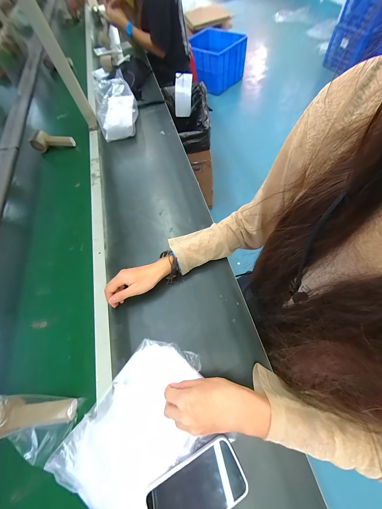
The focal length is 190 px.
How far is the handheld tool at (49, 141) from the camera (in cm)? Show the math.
Opposite edges: (31, 137), (75, 147)
Real size parallel to the image plane ≈ 16.1 cm
Apparent size = √((75 − 31)² + (147 − 137)²) = 45 px
Distance from the camera = focal length × real size ÷ apparent size = 190 × 16.1 ÷ 45 = 68.0 cm
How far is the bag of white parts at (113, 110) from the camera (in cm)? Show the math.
Opposite edges: (117, 70), (133, 136)
Real size parallel to the image plane ≈ 27.4 cm
Apparent size = √((133 − 117)² + (136 − 70)²) = 68 px
Distance from the camera = focal length × real size ÷ apparent size = 190 × 27.4 ÷ 68 = 76.6 cm
